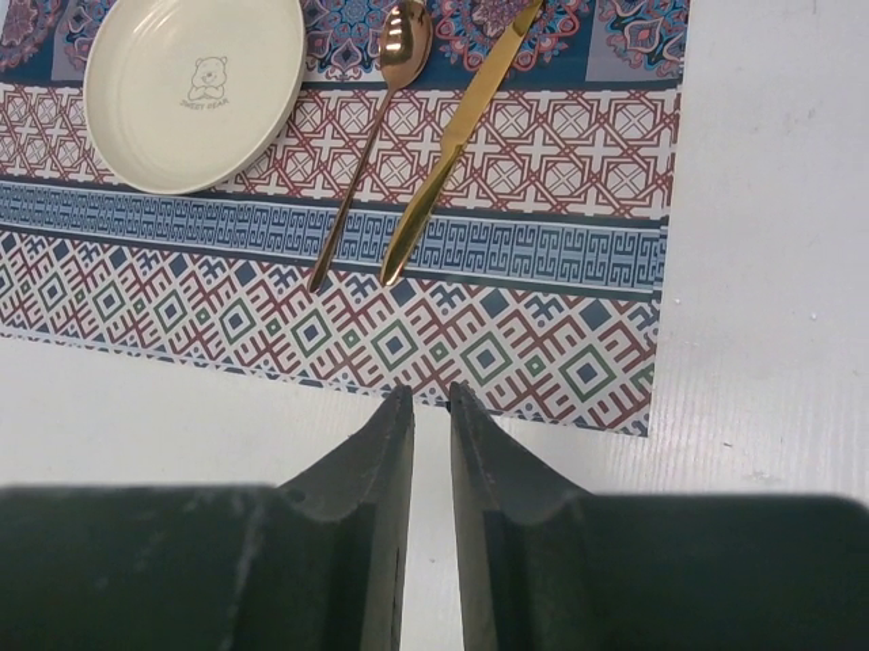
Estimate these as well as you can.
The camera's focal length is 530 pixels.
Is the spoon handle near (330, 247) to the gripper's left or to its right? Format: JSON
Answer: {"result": "left"}
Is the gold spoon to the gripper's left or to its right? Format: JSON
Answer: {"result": "left"}
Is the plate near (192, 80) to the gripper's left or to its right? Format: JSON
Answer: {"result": "left"}
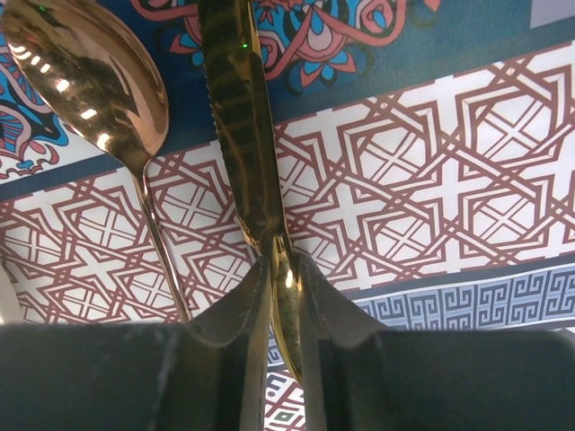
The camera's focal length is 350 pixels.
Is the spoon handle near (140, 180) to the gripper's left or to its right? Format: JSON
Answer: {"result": "left"}
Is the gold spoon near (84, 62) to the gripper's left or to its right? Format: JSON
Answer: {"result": "left"}
